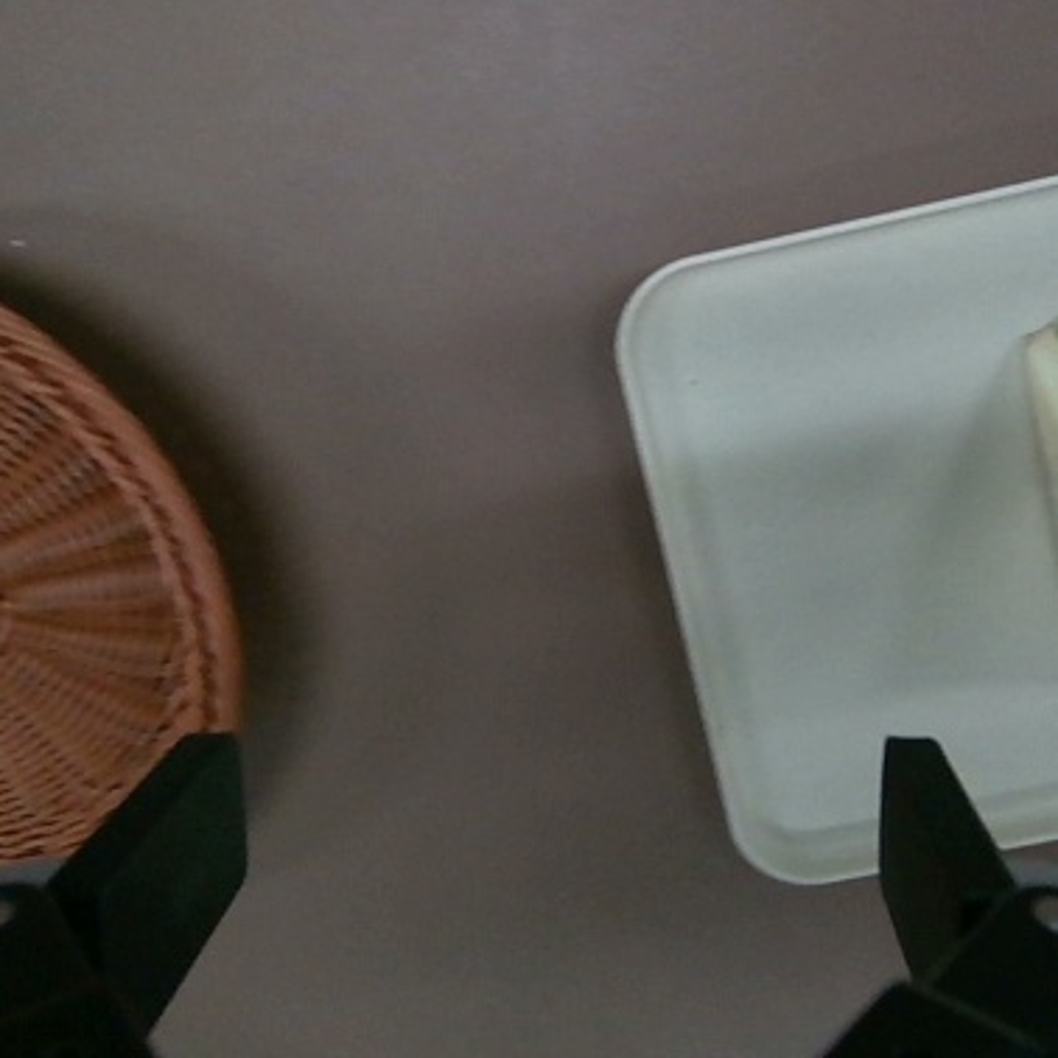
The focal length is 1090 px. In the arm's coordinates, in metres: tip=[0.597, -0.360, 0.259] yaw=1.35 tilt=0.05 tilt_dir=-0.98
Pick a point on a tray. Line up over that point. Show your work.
Tray: at (869, 443)
Spot straight below the gripper: (638, 408)
Offset right in the picture: about 0.087 m
Offset up in the picture: about -0.016 m
Picture right, in the arm's axes = (cos(yaw), sin(yaw)) = (cos(1.35), sin(1.35)) = (0.219, 0.976)
Picture up, in the arm's axes = (-sin(yaw), cos(yaw)) = (-0.976, 0.219)
Move = offset right * picture right + offset up * picture up = 0.087 * (0.219, 0.976) + (-0.016) * (-0.976, 0.219) = (0.035, 0.081) m
New position = tip + move = (0.597, -0.360) + (0.035, 0.081) = (0.632, -0.279) m
Length of the move = sqrt(0.035^2 + 0.081^2) = 0.088 m
Lined up before moving (within 0.02 m)? 0.088 >= 0.02, so no
